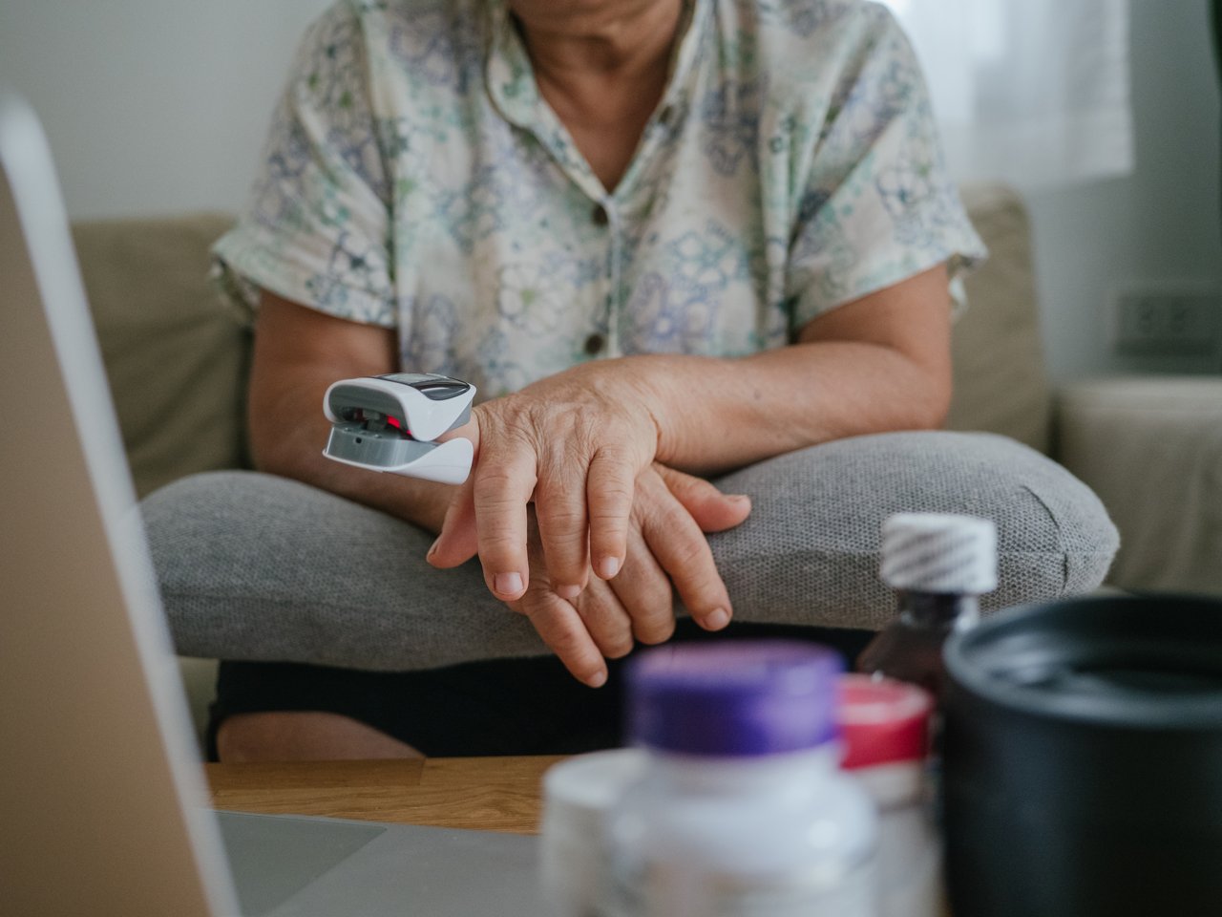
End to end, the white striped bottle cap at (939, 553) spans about 33 mm.
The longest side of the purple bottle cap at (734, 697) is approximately 48 mm.
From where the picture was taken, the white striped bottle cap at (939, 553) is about 495 mm away.
